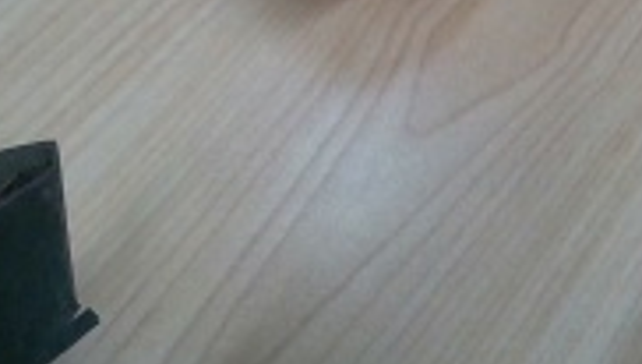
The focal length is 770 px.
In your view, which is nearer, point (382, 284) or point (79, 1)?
point (382, 284)

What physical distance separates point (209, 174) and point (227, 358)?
3.4 centimetres

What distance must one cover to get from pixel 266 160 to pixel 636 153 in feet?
0.21

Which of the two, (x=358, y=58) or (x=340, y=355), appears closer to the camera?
(x=340, y=355)

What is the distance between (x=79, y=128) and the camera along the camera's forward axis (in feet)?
0.48

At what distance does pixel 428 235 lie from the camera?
0.12m

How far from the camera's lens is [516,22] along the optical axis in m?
0.15

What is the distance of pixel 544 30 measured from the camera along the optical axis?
0.14 metres

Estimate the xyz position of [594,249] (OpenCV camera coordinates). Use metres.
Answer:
(0.043, 0.011, 0.120)

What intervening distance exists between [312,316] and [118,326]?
3.1 centimetres

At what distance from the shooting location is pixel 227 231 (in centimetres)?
13.0

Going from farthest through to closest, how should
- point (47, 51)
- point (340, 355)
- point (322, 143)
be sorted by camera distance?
point (47, 51) > point (322, 143) > point (340, 355)

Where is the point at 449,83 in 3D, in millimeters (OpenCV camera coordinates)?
(24, -18, 141)

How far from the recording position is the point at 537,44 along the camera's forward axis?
0.470 ft

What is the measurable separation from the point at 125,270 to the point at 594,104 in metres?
0.09

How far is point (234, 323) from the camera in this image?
0.12 m

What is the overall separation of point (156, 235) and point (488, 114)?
6.2 centimetres

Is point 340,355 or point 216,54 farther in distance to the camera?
point 216,54

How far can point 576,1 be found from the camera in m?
0.15

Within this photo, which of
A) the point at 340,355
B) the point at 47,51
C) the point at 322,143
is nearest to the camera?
the point at 340,355

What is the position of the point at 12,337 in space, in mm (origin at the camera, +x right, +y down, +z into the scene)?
(-32, 16, 81)

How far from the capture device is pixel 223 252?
12.8cm

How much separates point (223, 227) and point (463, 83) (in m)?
0.05
